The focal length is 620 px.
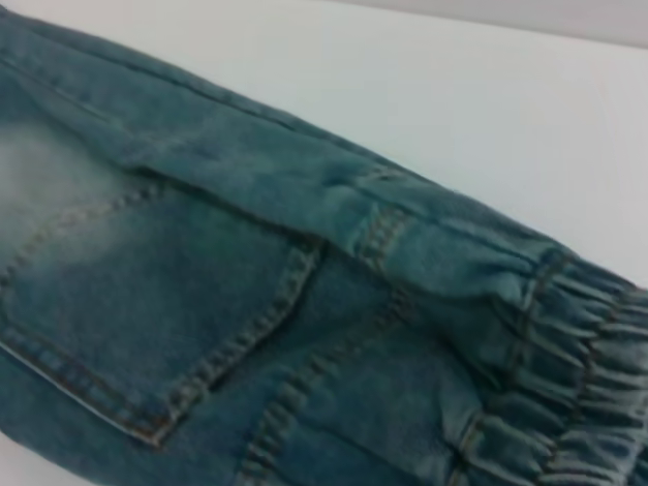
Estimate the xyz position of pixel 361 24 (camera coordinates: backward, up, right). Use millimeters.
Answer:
(-375, 130, 22)

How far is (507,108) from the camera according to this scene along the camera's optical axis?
31.9cm

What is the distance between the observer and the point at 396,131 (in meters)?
0.32

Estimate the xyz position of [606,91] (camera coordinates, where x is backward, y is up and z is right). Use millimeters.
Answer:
(-314, 76, 141)

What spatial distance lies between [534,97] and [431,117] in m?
0.05

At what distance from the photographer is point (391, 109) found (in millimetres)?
333

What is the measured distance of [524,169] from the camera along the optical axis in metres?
0.30

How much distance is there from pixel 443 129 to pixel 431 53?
58mm

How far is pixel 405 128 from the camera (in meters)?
0.32

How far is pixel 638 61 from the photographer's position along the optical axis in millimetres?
321

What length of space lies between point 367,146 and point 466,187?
2.24 inches

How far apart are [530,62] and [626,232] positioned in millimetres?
114

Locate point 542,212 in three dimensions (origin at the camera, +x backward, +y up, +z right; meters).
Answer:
(-0.281, 0.014, 0.098)

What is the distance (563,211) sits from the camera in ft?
0.92

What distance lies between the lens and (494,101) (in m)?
0.32

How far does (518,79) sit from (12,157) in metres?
0.28

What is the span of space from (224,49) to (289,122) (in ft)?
0.28

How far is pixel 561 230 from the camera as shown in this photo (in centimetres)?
27.4
